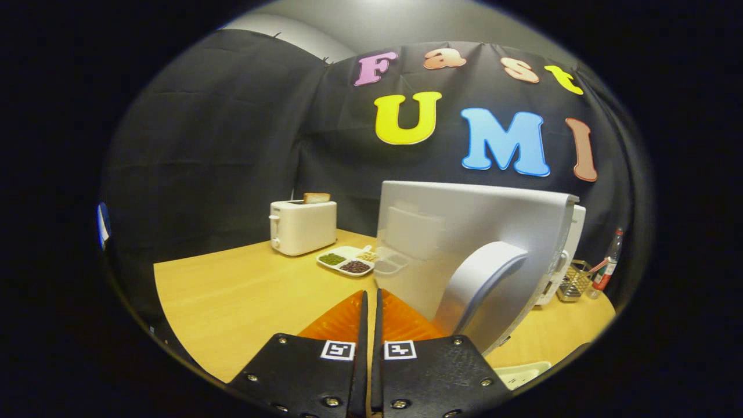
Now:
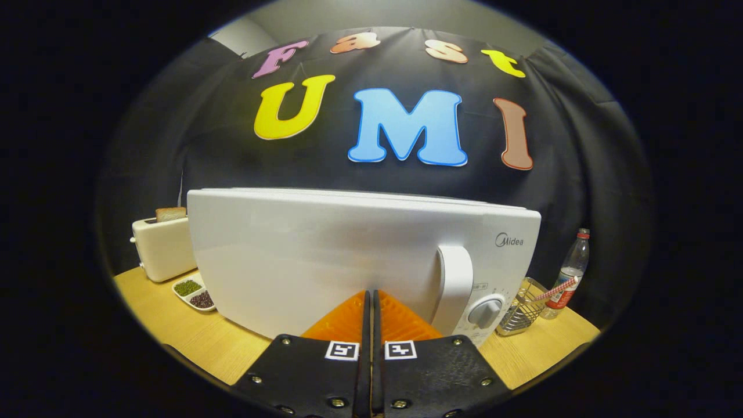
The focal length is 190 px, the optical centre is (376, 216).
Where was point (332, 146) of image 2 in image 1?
[447, 154]
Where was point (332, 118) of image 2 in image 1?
[443, 131]
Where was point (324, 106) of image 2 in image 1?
[437, 120]
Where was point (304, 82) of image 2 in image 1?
[414, 97]
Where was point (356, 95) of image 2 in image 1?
[462, 113]
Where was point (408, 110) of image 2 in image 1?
[505, 129]
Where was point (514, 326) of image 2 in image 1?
[570, 294]
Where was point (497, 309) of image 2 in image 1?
[564, 259]
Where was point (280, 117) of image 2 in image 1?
[400, 126]
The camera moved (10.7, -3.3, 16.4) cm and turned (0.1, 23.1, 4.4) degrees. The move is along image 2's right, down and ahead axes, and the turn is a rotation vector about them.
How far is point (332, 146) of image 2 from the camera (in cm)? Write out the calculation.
Match in image 1: (447, 154)
Lens distortion: too large to triangulate
Depth by eye ≈ 48.3 cm
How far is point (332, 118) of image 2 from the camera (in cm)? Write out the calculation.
Match in image 1: (443, 131)
Lens distortion: too large to triangulate
Depth by eye ≈ 47.8 cm
